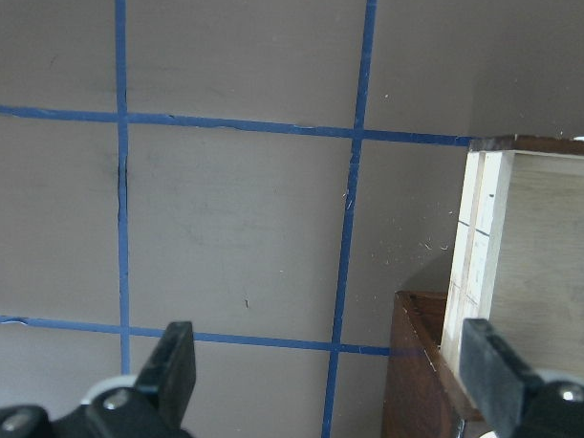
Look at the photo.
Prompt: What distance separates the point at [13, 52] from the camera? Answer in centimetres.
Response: 44.2 cm from the camera.

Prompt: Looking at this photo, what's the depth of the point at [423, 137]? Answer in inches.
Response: I'd say 17.6 in.

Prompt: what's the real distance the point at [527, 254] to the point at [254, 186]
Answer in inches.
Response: Best guess: 10.2 in.

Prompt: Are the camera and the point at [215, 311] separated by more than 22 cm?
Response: Yes.

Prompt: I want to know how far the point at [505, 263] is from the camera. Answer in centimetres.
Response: About 35.3 cm from the camera.

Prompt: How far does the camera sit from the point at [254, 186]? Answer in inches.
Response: The camera is 18.2 in from the point at [254, 186].

